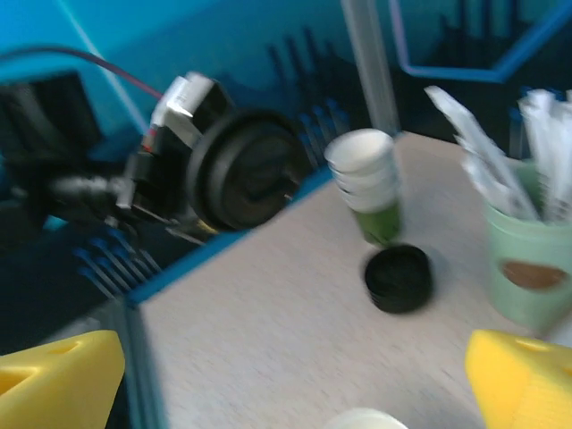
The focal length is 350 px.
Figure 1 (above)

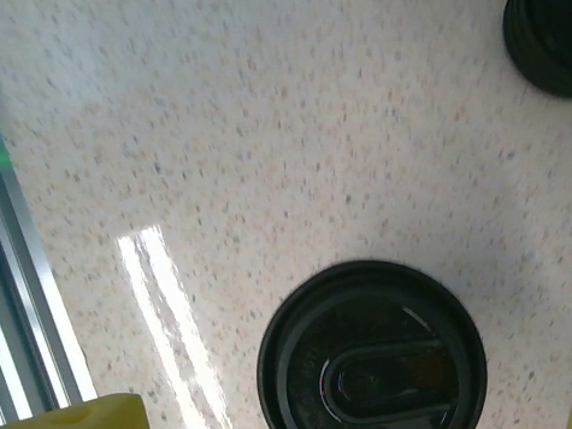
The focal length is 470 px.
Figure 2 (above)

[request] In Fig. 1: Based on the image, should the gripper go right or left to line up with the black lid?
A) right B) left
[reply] A
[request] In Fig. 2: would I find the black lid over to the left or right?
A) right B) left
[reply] A
